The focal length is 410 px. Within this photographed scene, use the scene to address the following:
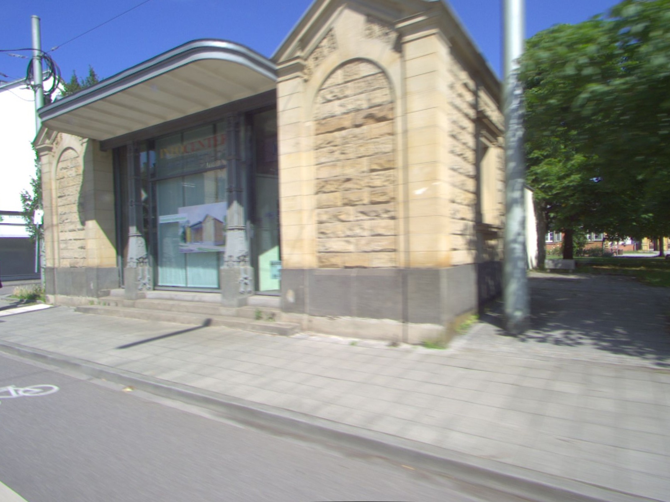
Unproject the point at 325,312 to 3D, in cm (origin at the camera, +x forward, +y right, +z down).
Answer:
(666, -14, 95)

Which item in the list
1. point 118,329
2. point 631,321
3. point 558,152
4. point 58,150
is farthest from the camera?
point 58,150

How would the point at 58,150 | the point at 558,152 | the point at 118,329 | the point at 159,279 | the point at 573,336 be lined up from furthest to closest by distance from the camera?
the point at 58,150, the point at 159,279, the point at 118,329, the point at 573,336, the point at 558,152

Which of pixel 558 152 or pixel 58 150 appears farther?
pixel 58 150

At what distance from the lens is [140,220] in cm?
1074

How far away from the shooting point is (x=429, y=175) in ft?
22.3

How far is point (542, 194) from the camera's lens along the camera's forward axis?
62.6ft

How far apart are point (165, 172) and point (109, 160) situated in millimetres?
2384

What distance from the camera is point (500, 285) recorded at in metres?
10.2

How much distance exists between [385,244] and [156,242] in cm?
714

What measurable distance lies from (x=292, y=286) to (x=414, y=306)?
7.25ft

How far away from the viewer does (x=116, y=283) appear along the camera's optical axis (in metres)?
10.3

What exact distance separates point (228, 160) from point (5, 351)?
4.97 metres

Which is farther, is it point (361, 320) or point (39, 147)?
point (39, 147)

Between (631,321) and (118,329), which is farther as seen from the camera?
(118,329)

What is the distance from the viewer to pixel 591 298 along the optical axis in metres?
8.39

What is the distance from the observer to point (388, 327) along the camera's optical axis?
5.94m

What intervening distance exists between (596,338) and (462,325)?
6.22 ft

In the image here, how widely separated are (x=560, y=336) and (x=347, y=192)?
3.74 m

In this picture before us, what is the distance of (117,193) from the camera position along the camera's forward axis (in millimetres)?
11706

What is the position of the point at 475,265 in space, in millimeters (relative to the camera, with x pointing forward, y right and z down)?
(6320, 2213, 219)

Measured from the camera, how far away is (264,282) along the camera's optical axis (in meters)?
7.40

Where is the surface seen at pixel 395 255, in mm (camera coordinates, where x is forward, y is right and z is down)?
(5918, 891, 60)
